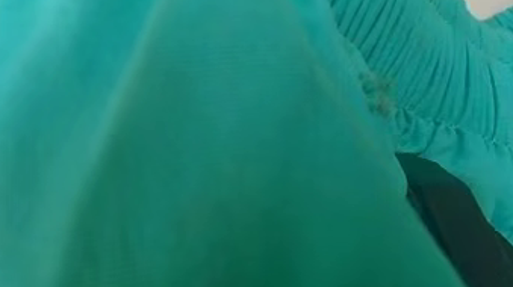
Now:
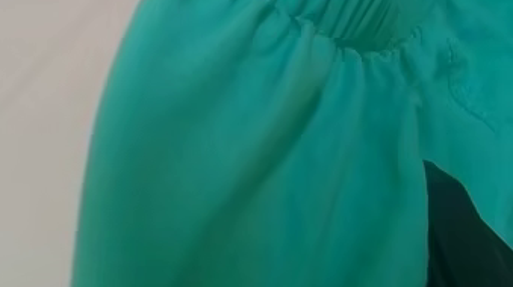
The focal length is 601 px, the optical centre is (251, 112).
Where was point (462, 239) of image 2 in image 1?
on the gripper
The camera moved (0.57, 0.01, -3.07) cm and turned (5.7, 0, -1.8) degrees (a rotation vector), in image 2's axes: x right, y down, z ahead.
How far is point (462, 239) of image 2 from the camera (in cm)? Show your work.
Same point in image 1: it moves with the camera, so can't triangulate
Estimated depth ≈ 6.5 cm
